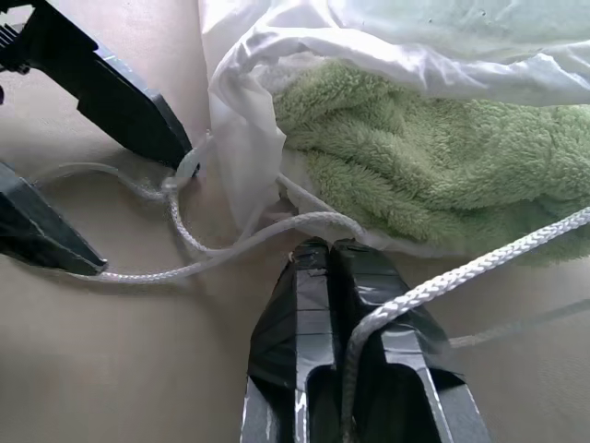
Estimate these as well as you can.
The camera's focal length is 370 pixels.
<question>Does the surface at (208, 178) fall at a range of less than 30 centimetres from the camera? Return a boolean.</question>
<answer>true</answer>
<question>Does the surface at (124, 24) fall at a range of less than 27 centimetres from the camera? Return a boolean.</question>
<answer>true</answer>
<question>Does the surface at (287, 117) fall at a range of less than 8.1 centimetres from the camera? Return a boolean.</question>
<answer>false</answer>
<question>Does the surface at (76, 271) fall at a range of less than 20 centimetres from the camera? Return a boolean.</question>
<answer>true</answer>
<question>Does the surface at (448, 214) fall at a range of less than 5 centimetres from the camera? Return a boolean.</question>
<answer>false</answer>
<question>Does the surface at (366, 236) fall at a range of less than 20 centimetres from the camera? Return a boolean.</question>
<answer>true</answer>
